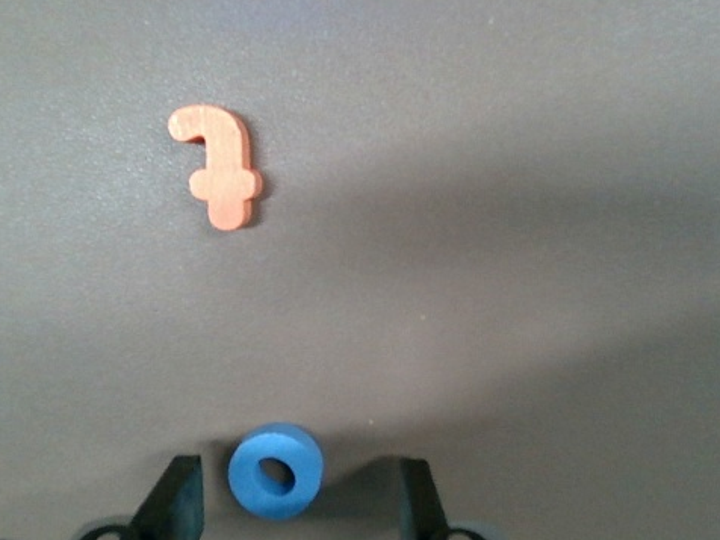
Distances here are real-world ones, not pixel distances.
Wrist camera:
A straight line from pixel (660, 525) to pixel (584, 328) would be 59 millimetres long.
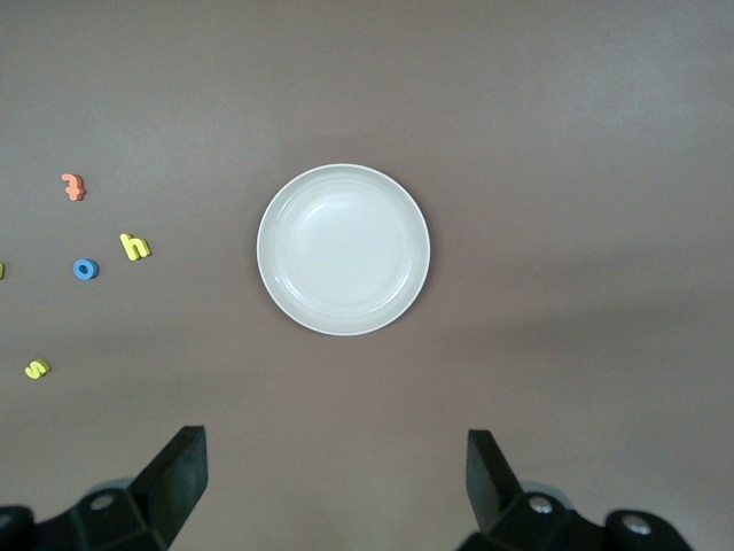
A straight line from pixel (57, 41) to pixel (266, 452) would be 547 millimetres long.
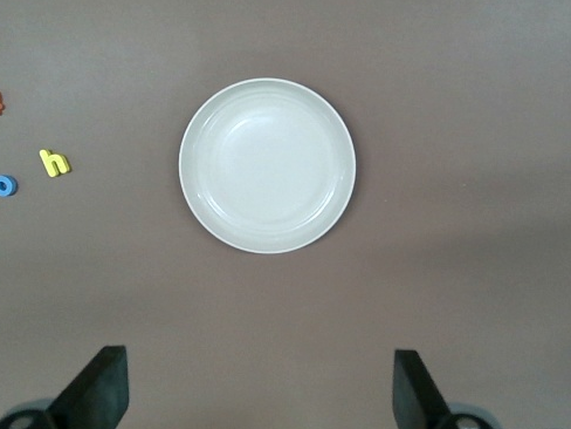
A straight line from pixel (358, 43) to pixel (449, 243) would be 253 millimetres long.
